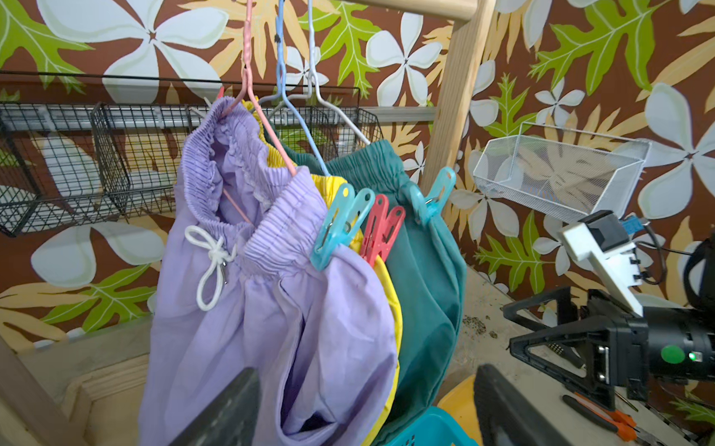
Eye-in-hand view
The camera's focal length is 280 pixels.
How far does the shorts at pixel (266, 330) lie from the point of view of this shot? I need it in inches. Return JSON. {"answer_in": 9.1}
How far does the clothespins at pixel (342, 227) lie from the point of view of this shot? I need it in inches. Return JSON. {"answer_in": 6.9}
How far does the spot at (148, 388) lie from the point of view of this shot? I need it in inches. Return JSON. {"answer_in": 14.0}
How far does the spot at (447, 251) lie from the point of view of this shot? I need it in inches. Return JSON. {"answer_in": 8.1}
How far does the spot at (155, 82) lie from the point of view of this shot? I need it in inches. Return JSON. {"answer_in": 18.8}
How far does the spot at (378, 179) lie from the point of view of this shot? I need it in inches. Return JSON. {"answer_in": 8.9}
